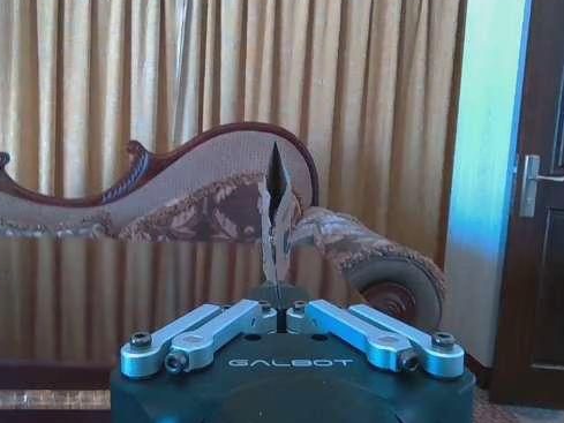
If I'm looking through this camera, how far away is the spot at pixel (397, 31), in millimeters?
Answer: Estimated at 2549 millimeters.
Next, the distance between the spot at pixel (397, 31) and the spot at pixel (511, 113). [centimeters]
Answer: Estimated: 99.2 centimeters.
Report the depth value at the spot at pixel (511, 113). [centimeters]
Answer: Depth: 182.7 centimeters.
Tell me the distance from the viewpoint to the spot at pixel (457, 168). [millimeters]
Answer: Maybe 2261 millimeters.
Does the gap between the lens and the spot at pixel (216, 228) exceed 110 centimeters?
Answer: Yep
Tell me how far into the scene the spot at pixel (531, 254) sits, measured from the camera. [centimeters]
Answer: It's 180.6 centimeters away.
